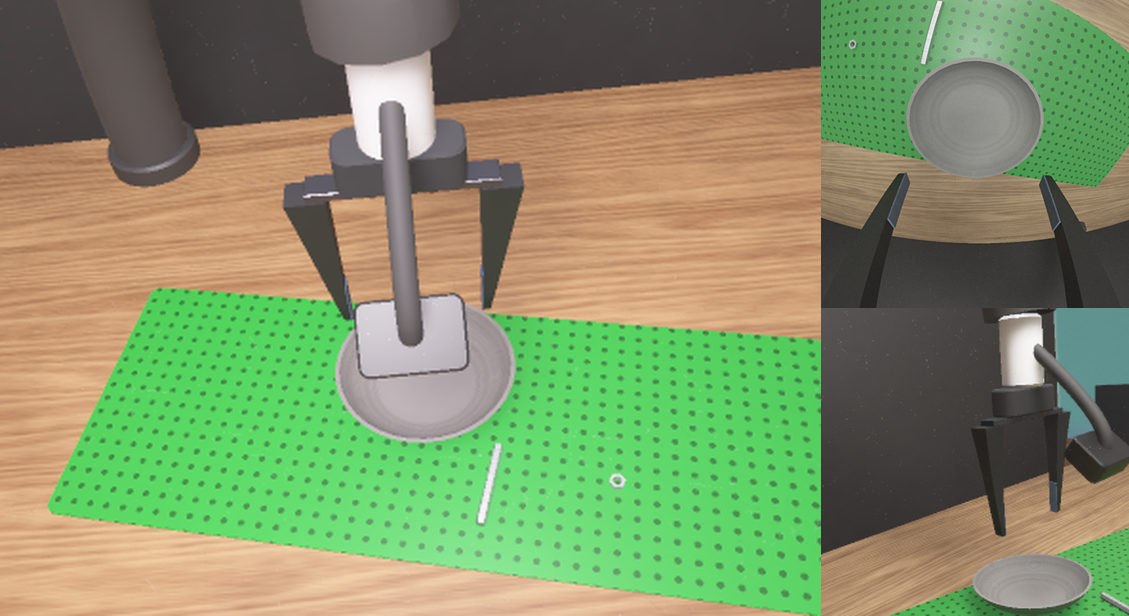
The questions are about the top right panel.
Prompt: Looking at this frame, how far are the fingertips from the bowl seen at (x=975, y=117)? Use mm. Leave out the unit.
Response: 90

